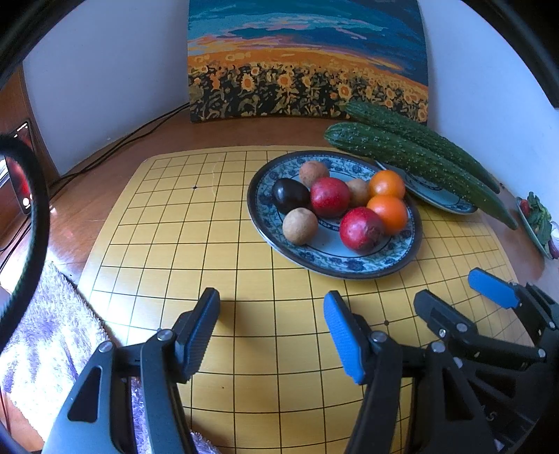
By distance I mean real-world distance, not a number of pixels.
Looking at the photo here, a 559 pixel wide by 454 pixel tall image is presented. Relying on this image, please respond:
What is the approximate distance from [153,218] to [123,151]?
0.723 ft

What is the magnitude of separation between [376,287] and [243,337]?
0.300 feet

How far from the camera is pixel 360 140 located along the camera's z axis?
0.588ft

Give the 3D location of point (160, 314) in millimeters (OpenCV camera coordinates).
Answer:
(-70, 48, 116)

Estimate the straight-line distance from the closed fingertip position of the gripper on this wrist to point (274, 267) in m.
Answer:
0.018

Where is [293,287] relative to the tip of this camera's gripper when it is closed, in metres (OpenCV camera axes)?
(0.015, -0.004, 0.000)

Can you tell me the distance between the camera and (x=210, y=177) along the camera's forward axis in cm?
20.2

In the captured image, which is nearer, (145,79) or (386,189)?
(386,189)

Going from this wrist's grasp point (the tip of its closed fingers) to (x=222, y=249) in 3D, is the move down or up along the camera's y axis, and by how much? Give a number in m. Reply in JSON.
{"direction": "up", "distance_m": 0.027}

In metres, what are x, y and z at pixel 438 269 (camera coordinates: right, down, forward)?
(0.139, 0.026, 0.136)

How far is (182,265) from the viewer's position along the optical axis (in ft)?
0.457

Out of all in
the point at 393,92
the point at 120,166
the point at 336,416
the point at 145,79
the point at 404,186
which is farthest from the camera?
the point at 393,92

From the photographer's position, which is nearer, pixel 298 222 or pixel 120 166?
pixel 298 222

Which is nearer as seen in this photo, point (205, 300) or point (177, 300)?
point (205, 300)

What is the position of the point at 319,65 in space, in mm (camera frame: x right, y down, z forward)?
(83, -299, 274)

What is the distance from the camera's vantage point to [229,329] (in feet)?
0.370

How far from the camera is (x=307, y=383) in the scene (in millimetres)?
94

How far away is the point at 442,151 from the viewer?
199 mm

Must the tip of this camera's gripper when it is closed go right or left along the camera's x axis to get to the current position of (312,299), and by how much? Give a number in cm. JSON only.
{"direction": "right", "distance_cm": 2.6}

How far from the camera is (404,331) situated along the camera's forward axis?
0.108m

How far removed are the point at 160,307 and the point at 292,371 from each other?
89mm

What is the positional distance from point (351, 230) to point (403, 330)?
7.5 centimetres

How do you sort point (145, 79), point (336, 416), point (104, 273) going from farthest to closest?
1. point (145, 79)
2. point (104, 273)
3. point (336, 416)

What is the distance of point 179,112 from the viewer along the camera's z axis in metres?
0.360

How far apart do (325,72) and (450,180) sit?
27.7cm

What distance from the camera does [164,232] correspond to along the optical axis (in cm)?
15.8

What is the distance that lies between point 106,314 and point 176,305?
59 mm
